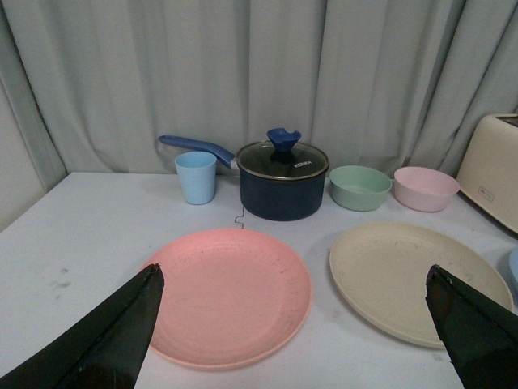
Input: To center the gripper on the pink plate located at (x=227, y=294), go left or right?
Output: Left
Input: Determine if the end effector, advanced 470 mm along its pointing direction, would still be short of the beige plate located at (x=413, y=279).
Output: Nope
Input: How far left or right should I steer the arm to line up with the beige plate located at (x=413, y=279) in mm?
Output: 207 mm to the right
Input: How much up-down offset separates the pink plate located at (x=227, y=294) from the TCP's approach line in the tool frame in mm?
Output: 251 mm down
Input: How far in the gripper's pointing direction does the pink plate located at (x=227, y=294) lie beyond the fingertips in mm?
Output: About 227 mm
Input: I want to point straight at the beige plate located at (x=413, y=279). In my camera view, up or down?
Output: Down
